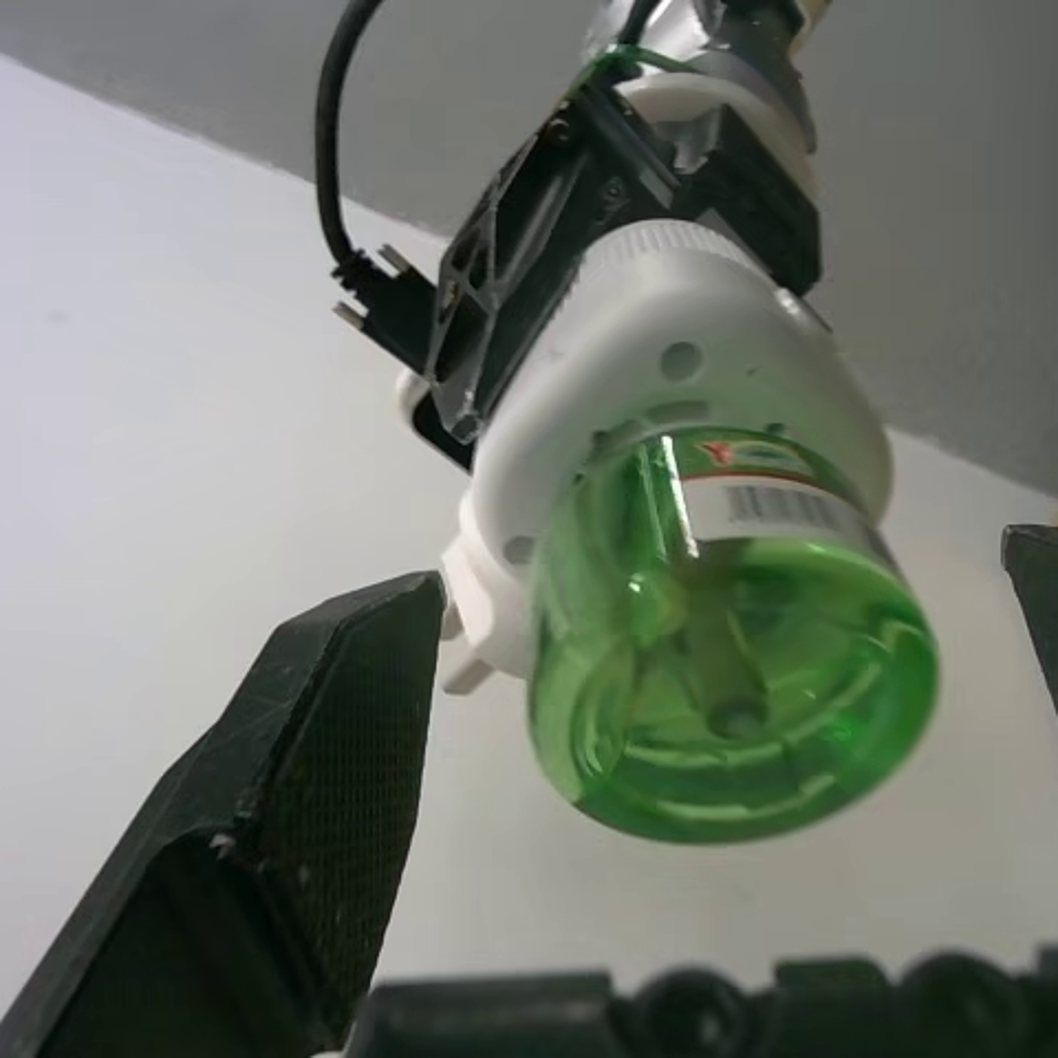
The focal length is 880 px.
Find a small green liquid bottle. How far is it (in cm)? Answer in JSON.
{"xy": [660, 739], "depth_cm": 9.9}
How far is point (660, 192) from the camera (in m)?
0.154
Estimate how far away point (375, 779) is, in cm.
7.9
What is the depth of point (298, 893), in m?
0.066
